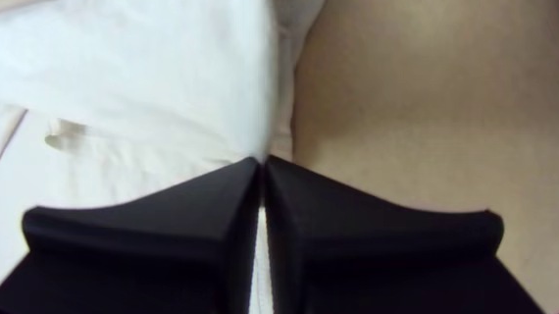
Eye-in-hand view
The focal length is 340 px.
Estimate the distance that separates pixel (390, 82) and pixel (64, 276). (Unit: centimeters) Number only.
12.9
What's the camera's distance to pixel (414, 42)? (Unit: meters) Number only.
0.125
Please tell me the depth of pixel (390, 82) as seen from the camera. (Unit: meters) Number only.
0.131
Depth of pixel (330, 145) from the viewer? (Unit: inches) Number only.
5.6
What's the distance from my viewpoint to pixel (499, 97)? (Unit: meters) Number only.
0.119
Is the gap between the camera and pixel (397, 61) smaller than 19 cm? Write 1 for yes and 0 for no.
1
